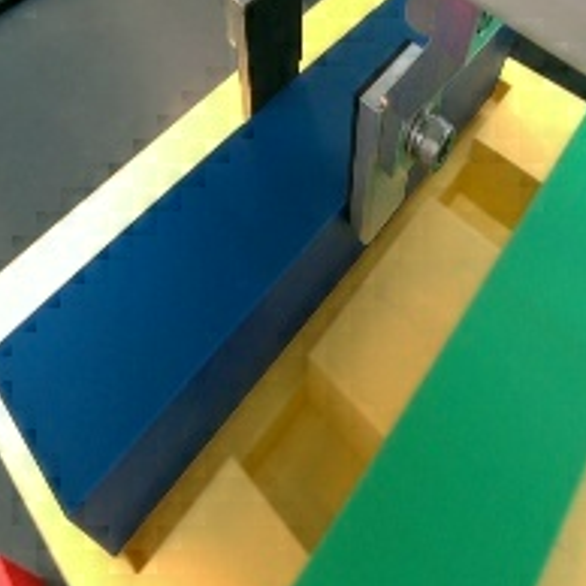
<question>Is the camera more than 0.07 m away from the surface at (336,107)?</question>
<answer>yes</answer>
